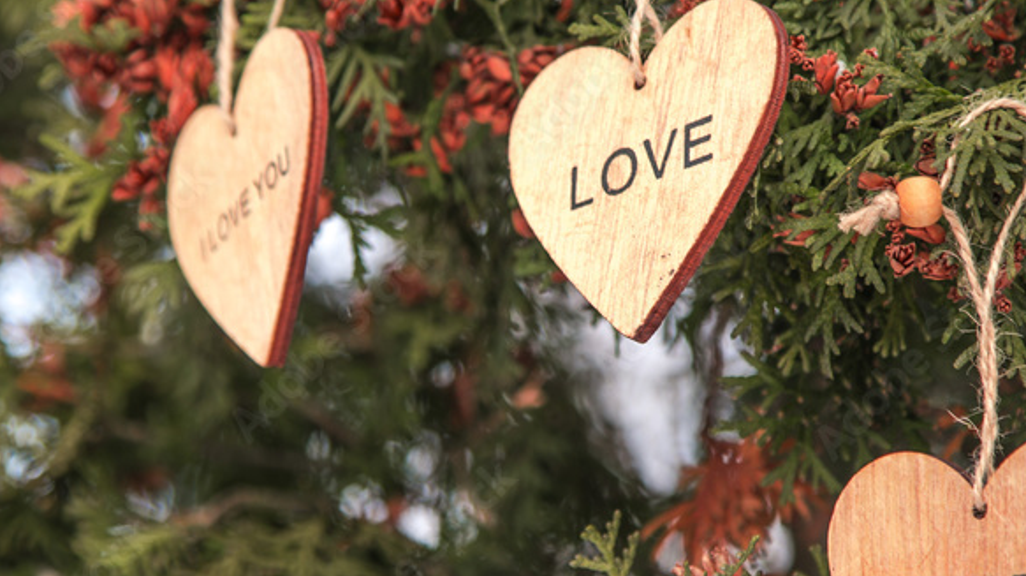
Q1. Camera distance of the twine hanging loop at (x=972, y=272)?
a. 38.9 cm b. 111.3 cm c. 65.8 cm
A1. a.

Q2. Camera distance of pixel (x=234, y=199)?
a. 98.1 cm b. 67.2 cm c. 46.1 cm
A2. c.

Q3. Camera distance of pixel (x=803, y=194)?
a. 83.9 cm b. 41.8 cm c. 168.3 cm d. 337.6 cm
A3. b.

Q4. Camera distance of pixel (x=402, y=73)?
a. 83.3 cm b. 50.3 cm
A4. b.

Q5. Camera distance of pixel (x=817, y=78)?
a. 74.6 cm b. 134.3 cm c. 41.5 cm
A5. c.

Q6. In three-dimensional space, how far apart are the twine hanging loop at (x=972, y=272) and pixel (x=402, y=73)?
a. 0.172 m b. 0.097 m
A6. a.

